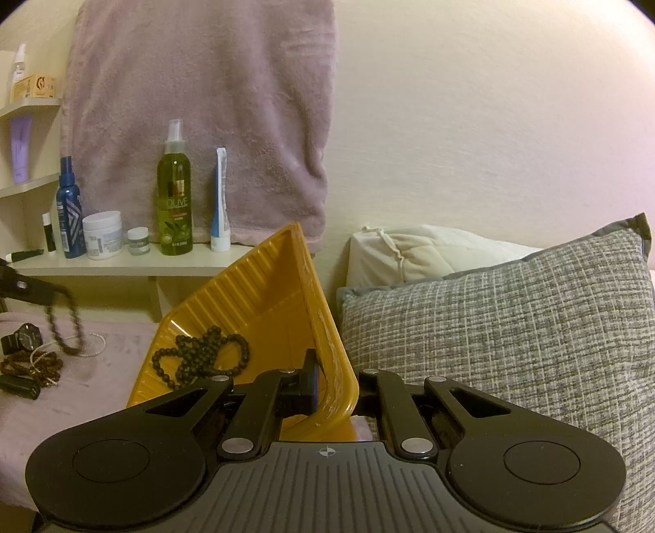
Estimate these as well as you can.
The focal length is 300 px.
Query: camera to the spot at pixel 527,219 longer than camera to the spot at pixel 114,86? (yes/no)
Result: yes
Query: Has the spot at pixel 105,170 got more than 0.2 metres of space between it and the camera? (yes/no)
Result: yes
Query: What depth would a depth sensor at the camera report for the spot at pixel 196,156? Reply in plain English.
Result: Roughly 0.358 metres.
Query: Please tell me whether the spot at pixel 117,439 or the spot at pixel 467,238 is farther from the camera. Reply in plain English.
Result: That would be the spot at pixel 467,238.
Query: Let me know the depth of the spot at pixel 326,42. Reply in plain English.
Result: The spot at pixel 326,42 sits about 0.315 metres away.
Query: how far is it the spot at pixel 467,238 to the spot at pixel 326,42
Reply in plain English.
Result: I'd say 0.339 metres.
